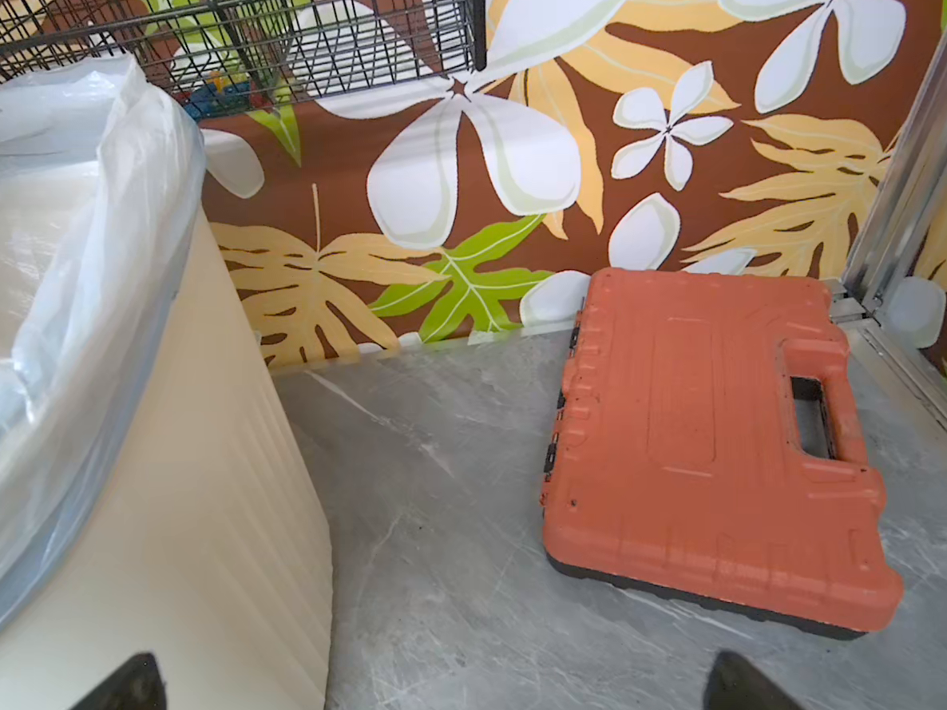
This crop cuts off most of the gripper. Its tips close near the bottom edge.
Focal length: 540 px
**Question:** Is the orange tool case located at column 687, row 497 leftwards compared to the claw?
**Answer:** Nope

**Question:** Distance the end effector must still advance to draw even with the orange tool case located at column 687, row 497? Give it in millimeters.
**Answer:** 207

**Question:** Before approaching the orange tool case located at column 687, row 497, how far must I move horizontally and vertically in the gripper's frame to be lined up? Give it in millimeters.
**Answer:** right: 160 and down: 123

